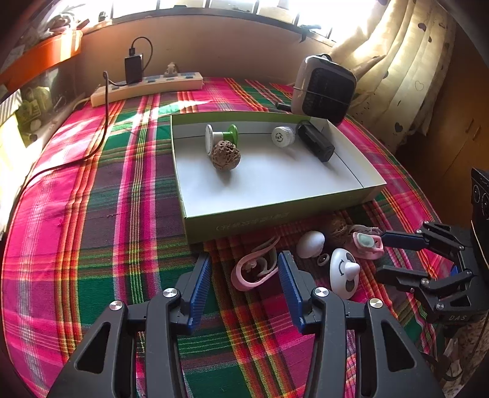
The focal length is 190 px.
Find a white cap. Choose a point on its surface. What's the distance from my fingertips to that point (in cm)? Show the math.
Where the fingertips would meet: at (244, 257), depth ≈ 13.1 cm
White cap: at (283, 137), depth ≈ 22.3 cm
Ahead = object depth - fingertip depth = 22.3 - 13.1 = 9.2 cm
Right of the fingertips ≈ 4.9 cm
Down from the fingertips ≈ -12.4 cm
Straight-line distance = √(ahead² + right² + down²) = √(9.2² + 4.9² + (-12.4)²) = 16.2 cm
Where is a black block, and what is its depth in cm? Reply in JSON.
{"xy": [316, 141], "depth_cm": 23.1}
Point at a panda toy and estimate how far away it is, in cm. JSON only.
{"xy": [344, 272], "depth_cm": 12.3}
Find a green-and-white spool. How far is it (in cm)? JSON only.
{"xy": [222, 136], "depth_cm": 18.8}
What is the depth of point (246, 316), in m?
0.12
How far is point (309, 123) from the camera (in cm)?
24.9
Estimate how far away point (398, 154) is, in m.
0.75
